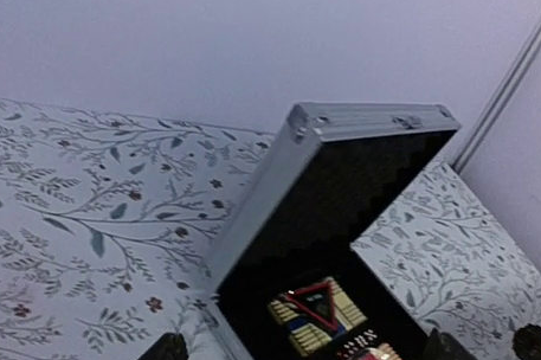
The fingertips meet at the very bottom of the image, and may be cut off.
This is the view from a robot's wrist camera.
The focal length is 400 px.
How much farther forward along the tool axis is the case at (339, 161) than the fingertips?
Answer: about 7.0in
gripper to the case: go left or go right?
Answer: right
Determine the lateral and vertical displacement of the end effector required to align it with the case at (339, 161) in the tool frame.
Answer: 0.9in right, 1.4in down
